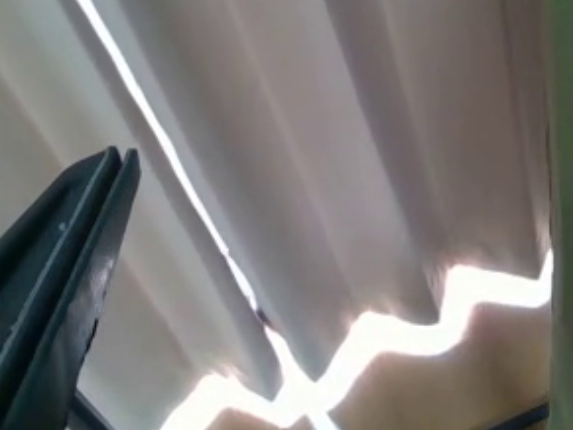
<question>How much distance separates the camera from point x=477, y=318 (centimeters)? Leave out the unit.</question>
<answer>91.6</answer>
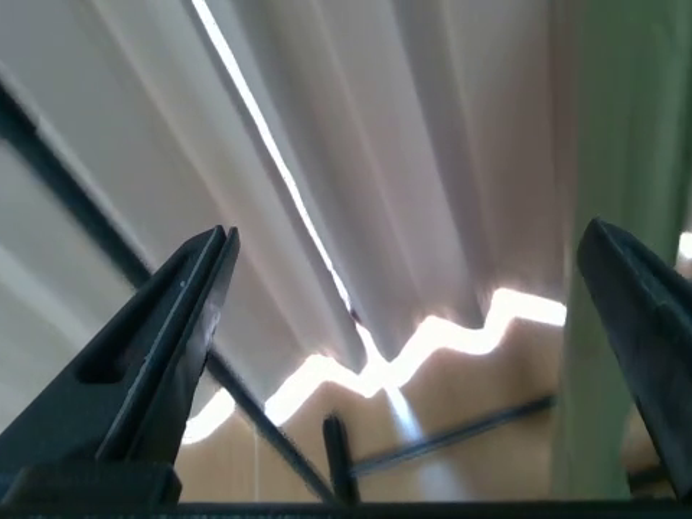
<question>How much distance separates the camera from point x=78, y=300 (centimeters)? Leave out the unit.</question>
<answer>67.7</answer>
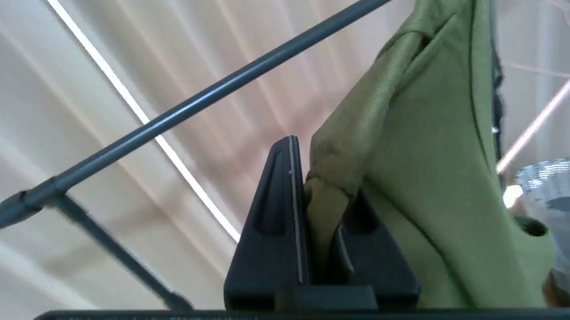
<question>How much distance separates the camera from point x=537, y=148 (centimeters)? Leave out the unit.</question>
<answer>111.6</answer>
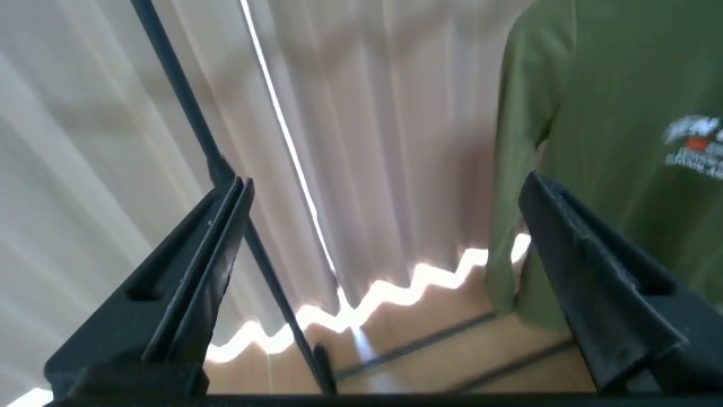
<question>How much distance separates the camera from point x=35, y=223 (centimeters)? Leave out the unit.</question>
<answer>71.5</answer>
